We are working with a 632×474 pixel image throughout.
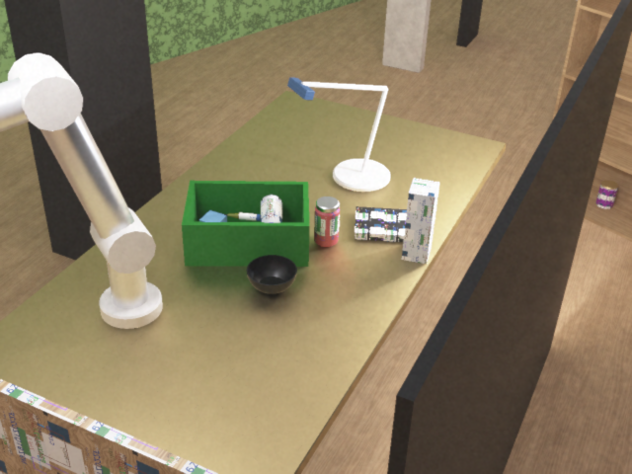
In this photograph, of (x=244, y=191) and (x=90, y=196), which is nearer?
(x=90, y=196)

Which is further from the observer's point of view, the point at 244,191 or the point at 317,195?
the point at 317,195

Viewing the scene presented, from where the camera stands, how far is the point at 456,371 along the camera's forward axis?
109.1 cm

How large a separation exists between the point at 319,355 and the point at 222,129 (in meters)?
2.562

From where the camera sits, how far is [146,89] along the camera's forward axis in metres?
3.146

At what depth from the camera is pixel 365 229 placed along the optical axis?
83.59 inches

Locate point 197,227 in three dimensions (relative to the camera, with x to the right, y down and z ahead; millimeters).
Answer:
(-279, -22, 1947)

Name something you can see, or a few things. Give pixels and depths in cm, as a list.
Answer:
- box (420, 220): 197.7 cm
- bowl (272, 274): 198.0 cm

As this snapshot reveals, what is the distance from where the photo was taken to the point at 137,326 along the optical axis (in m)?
1.818

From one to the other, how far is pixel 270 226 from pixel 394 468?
1062 mm

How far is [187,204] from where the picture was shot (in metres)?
2.013

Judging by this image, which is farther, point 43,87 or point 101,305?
point 101,305

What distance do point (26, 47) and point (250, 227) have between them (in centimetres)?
129.7

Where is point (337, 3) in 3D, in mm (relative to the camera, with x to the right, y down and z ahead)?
(143, -1575, 5610)

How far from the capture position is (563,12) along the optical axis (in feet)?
18.621

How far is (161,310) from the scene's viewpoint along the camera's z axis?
1866mm

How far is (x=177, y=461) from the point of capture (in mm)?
1168

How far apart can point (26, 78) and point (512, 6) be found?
191.26 inches
